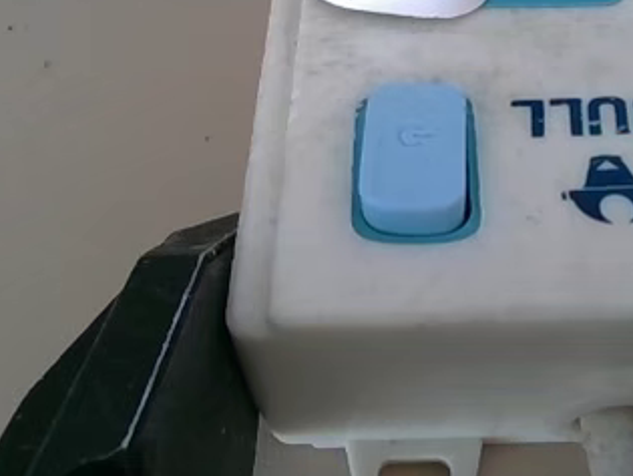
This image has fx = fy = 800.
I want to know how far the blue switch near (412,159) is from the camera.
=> 3.1 inches.
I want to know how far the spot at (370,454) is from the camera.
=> 3.7 inches.
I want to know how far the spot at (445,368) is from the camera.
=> 3.1 inches.
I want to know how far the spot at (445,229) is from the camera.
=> 3.1 inches.
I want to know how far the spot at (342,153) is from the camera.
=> 3.4 inches.
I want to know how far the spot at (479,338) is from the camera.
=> 2.9 inches.
